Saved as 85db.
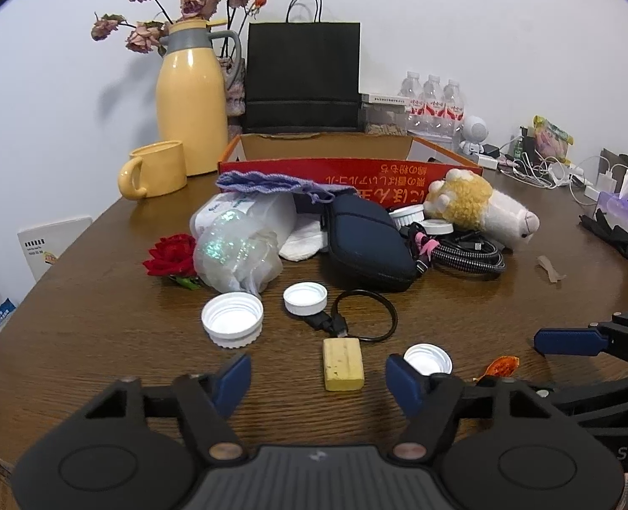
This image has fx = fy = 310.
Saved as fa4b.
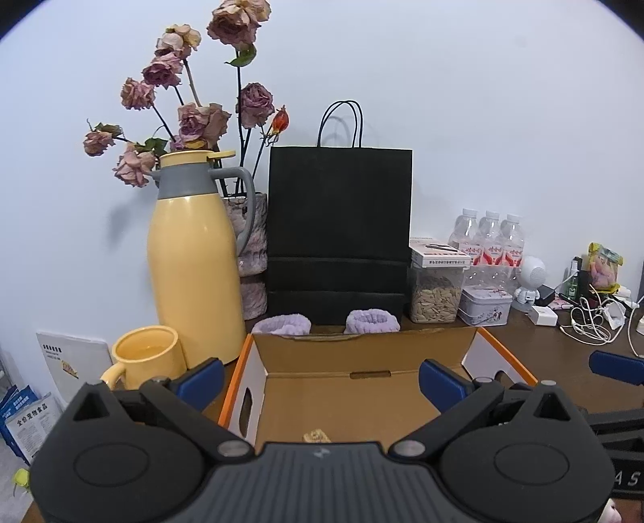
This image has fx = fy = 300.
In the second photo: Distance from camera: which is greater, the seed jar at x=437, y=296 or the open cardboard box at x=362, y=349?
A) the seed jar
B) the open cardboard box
A)
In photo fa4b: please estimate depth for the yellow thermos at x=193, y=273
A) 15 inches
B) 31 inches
A)
